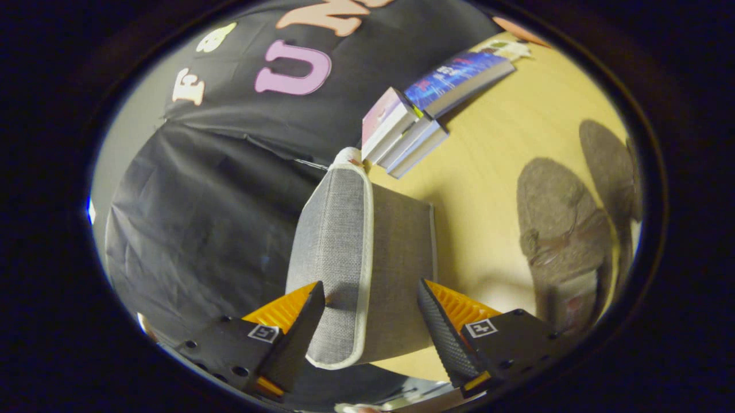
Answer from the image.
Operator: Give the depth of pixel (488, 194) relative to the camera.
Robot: The camera is 226 mm from pixel (488, 194).
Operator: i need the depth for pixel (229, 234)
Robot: Roughly 593 mm.
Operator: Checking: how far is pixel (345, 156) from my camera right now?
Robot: It's roughly 593 mm from the lens.
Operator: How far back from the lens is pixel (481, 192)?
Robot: Close to 237 mm.
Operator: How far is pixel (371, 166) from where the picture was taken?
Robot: 595 mm or so.
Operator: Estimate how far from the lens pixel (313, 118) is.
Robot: 722 mm.
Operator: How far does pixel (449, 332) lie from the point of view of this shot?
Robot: Approximately 71 mm.
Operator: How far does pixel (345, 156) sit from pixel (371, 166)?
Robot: I'd say 94 mm.
